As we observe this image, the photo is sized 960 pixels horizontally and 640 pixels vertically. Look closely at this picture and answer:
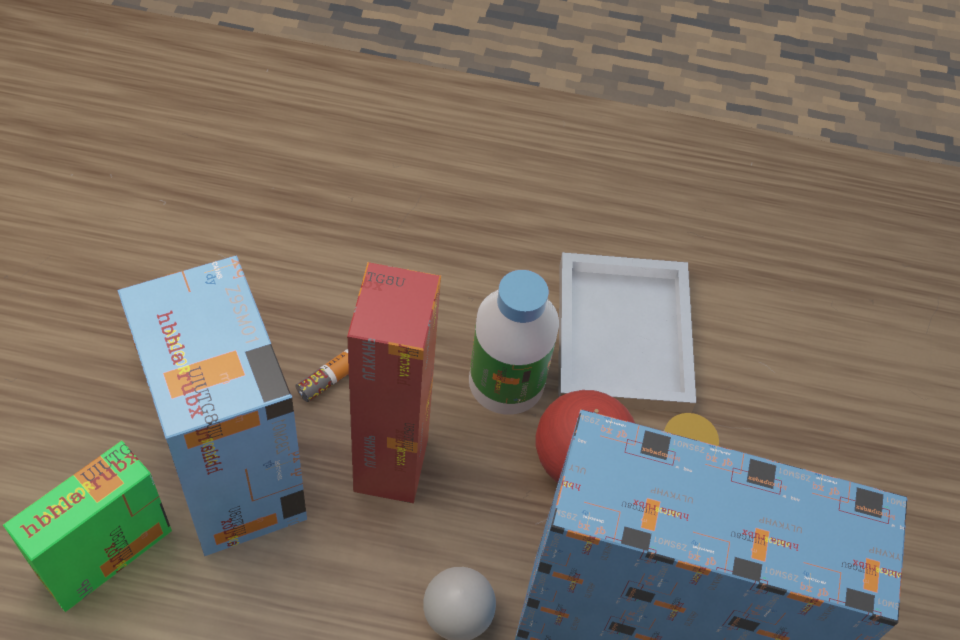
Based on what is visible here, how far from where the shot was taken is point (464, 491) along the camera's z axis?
0.765 meters

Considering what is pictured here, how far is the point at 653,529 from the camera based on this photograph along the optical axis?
54.9 cm

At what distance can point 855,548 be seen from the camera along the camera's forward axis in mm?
551

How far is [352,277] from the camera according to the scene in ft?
2.781

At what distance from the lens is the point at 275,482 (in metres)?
0.685

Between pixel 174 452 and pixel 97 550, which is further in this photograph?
pixel 97 550

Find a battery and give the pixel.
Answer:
[323,377]

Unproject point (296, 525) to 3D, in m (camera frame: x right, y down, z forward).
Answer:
(-0.114, 0.128, 0.745)

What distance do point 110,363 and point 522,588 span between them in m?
0.311

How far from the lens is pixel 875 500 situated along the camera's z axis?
565mm

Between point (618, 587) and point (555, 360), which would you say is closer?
point (618, 587)

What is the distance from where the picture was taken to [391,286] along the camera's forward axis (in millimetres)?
617

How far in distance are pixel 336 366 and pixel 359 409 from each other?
132 mm

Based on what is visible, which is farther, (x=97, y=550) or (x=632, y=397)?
(x=632, y=397)

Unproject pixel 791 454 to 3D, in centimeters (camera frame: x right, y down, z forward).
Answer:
(20.8, 9.0, 79.7)

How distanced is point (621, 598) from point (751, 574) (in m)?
0.079

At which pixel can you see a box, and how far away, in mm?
(91, 525), 657 mm

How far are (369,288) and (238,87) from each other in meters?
0.384

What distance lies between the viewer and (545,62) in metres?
2.047
